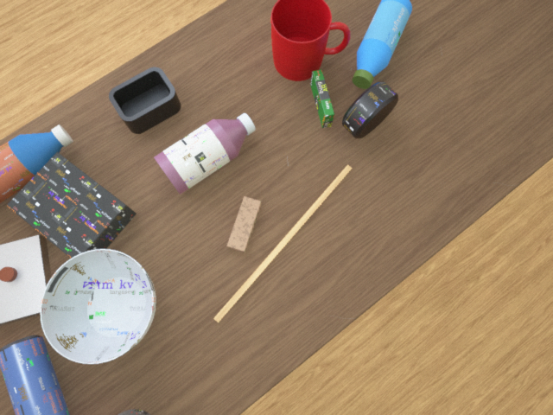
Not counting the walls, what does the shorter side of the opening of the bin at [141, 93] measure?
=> 5.0 centimeters.
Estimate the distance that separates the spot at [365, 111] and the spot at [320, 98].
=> 8.0 centimeters.
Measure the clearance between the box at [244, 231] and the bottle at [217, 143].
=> 5.4 centimeters.
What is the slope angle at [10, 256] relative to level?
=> 0°.
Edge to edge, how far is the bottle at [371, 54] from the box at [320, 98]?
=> 4.6 centimeters.
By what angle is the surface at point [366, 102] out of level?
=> 21°.
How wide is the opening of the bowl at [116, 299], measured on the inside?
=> 13.5 centimeters.
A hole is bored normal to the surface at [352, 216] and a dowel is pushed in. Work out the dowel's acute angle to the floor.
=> 90°.
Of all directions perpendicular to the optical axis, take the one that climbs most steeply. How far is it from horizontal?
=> 15°.
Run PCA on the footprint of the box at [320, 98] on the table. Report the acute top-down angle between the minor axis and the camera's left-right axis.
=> 14°.
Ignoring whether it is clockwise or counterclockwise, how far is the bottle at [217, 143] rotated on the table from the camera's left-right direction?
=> 36°.
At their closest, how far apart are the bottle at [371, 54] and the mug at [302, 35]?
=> 2.1 centimeters.
